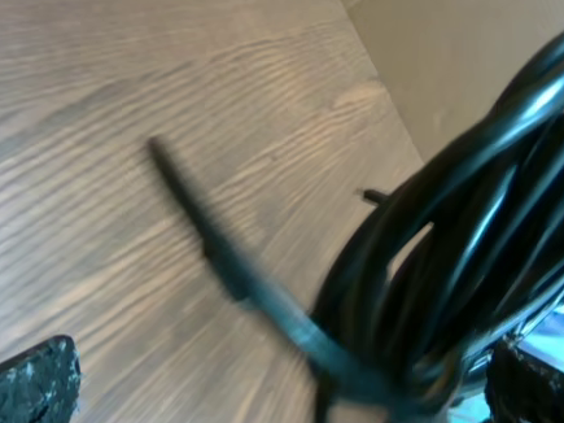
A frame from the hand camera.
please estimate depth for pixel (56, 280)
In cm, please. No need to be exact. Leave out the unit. 28
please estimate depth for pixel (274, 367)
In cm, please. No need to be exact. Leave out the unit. 39
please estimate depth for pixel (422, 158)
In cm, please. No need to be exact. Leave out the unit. 88
